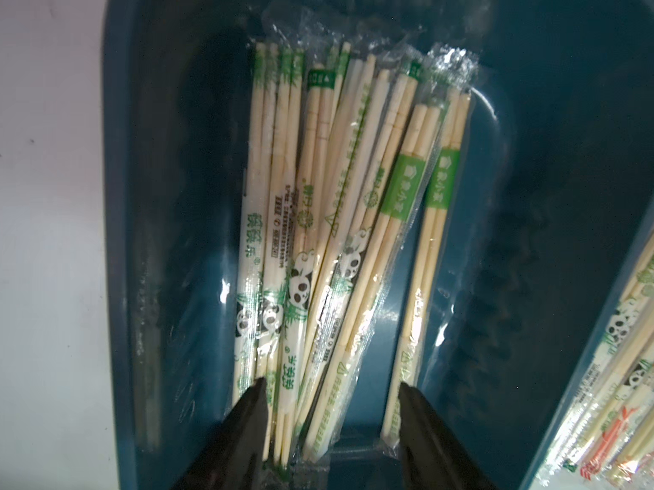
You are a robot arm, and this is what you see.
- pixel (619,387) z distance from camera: 0.21 meters
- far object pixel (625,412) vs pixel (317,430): pixel (625,412)
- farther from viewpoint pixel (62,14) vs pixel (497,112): pixel (497,112)
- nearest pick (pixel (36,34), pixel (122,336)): pixel (122,336)
